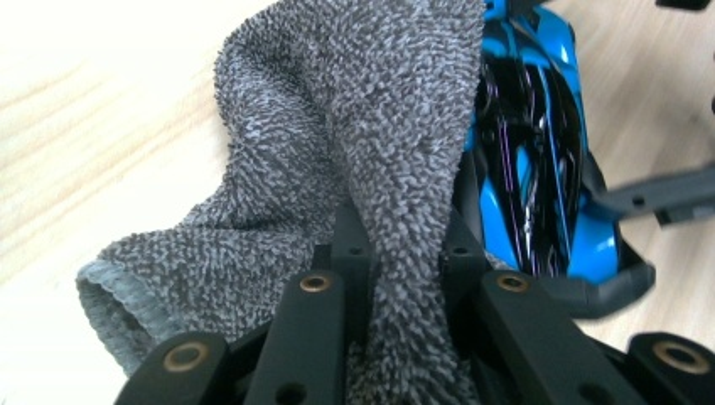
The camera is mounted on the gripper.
- Pick the farther one: the spot at pixel (381, 178) or the spot at pixel (602, 264). Answer in JSON.
- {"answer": "spot at pixel (602, 264)"}
- What depth does the camera see the spot at pixel (91, 157) at? Measure in m. Answer in JSON.
- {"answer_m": 0.117}
- please estimate depth for the spot at pixel (430, 274)
Measure in m. Answer in JSON.
- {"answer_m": 0.070}
